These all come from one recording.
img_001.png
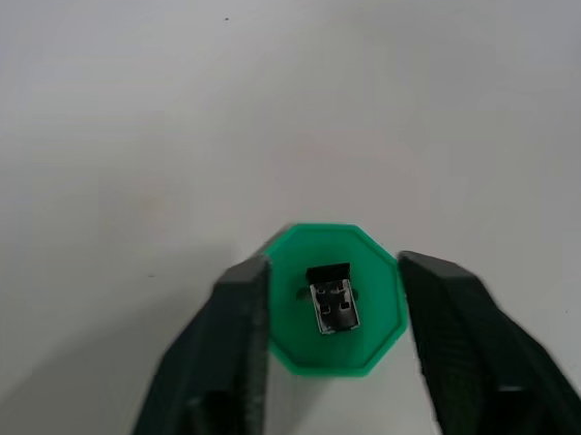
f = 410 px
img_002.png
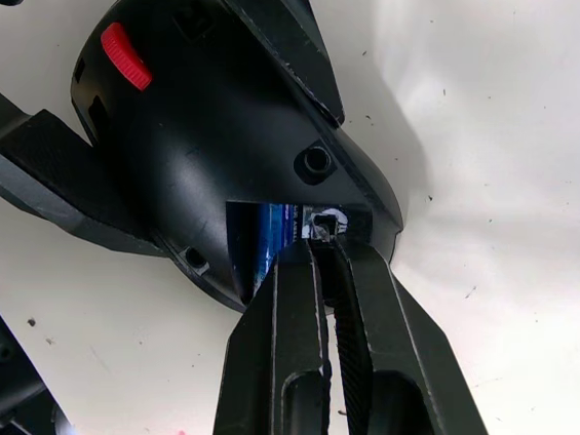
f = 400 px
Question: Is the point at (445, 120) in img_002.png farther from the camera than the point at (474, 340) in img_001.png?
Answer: yes

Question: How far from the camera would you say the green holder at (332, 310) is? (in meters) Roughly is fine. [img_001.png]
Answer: approximately 0.12 meters

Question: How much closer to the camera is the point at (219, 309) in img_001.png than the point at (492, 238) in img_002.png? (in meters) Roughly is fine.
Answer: 0.05 meters

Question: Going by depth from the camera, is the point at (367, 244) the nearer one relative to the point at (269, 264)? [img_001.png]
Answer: no

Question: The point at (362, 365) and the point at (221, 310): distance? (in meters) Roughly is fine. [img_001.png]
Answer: approximately 0.06 meters

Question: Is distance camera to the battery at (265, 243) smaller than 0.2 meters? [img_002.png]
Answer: yes

